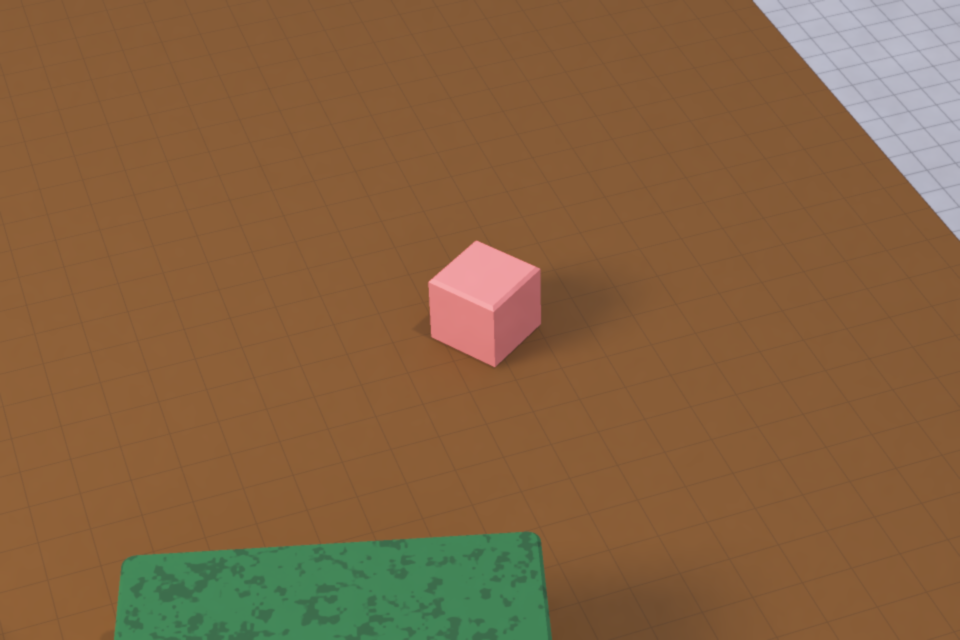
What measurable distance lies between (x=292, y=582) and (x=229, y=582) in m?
0.016

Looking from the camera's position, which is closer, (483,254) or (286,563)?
(286,563)

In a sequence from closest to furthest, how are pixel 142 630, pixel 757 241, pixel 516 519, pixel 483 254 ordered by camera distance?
pixel 142 630
pixel 516 519
pixel 483 254
pixel 757 241

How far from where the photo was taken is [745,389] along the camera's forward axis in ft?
1.962

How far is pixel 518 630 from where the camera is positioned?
1.596 ft

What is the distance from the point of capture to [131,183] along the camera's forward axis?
68.2 centimetres

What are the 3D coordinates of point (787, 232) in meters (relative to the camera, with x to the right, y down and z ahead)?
(0.099, -0.028, 0.653)

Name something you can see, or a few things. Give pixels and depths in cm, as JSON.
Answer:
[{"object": "cube", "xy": [485, 303], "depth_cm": 59.4}]

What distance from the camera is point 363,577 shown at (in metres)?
0.500

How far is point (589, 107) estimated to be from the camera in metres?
0.709

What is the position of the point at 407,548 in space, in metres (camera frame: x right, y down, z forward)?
(-0.018, 0.057, 0.507)

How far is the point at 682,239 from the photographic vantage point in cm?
65.2

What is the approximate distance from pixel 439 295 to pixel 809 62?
1822mm

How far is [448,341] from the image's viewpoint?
61.3cm

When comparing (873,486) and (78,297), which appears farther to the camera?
(78,297)

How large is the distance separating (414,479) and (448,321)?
57 mm

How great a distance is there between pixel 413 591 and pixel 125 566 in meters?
0.073

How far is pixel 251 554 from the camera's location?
0.507 metres
